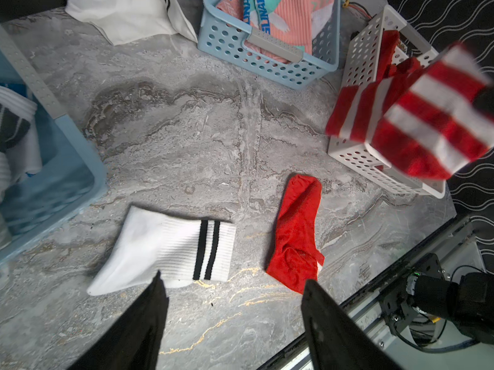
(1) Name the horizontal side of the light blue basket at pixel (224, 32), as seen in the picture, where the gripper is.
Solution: Right.
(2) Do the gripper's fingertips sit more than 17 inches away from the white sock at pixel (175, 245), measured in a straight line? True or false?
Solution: False.
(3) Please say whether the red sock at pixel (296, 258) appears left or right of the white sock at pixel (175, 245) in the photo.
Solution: Right.
